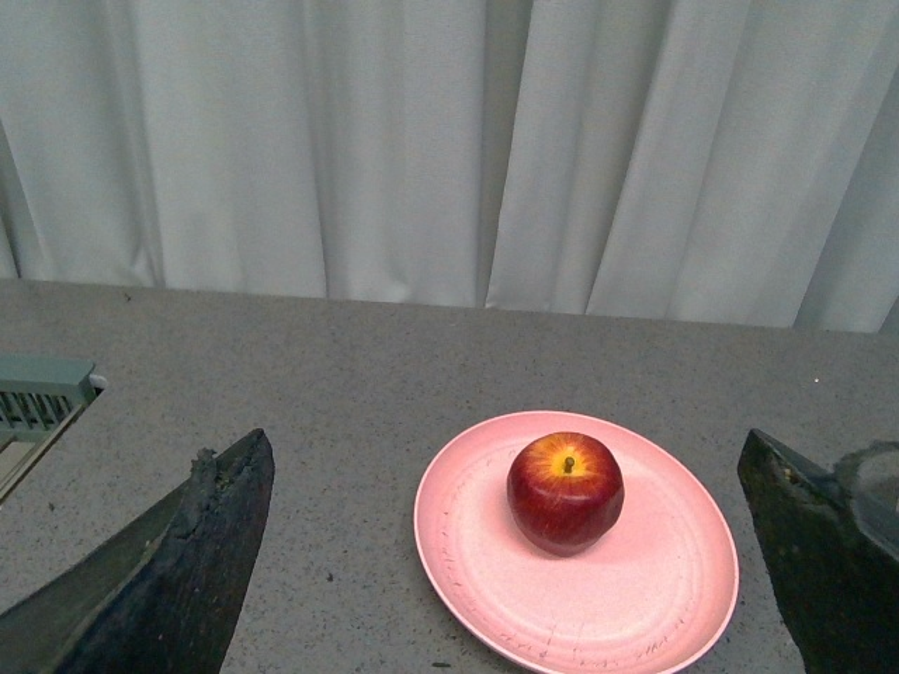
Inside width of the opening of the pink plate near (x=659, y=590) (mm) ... 203
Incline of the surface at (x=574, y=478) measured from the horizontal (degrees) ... 11
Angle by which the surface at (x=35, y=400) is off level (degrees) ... 90
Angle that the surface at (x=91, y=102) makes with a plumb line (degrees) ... 1
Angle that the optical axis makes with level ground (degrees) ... 32
